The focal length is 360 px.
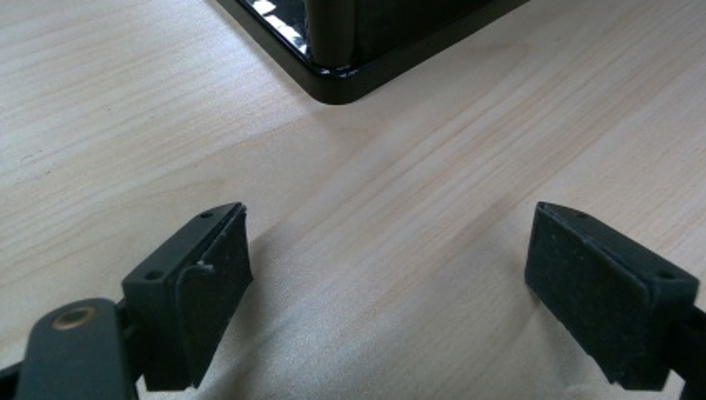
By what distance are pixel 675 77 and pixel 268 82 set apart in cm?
15.9

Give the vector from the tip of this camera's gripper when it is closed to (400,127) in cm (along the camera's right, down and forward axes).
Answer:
(0.7, -3.3, 1.5)

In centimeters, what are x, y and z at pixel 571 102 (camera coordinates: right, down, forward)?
(8.2, -3.7, 13.5)

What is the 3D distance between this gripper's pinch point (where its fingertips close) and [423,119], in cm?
4.3

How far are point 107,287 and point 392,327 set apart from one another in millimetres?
80

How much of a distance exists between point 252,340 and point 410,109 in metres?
0.093

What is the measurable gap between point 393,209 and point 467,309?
1.41 inches

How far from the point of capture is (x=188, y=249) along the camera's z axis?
68 millimetres

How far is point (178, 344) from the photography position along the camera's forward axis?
0.200 ft

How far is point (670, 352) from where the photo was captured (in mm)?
60

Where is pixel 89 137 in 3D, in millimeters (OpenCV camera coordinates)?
(-92, -22, 125)

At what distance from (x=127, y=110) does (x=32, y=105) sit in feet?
0.115

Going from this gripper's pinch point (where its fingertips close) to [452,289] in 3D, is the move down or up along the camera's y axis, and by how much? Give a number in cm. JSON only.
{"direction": "down", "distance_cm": 1.7}

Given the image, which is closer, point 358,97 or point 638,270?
point 638,270

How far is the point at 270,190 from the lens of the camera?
0.116 meters

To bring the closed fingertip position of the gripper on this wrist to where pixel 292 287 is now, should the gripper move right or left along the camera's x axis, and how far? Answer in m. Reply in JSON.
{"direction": "left", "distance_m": 0.027}

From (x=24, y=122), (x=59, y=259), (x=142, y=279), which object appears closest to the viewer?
(x=142, y=279)

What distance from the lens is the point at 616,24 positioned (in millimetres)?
157

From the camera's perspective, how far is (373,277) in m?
0.103

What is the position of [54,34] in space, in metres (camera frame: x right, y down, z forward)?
(-0.125, -0.069, 0.150)

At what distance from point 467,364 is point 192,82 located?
0.134m

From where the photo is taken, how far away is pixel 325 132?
127mm

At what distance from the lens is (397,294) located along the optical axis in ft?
0.330

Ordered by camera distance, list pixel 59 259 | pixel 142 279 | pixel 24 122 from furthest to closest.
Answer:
pixel 24 122
pixel 59 259
pixel 142 279

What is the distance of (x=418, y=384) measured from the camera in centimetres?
9.0

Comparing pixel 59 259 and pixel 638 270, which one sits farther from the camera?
pixel 59 259

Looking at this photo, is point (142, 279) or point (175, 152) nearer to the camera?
point (142, 279)
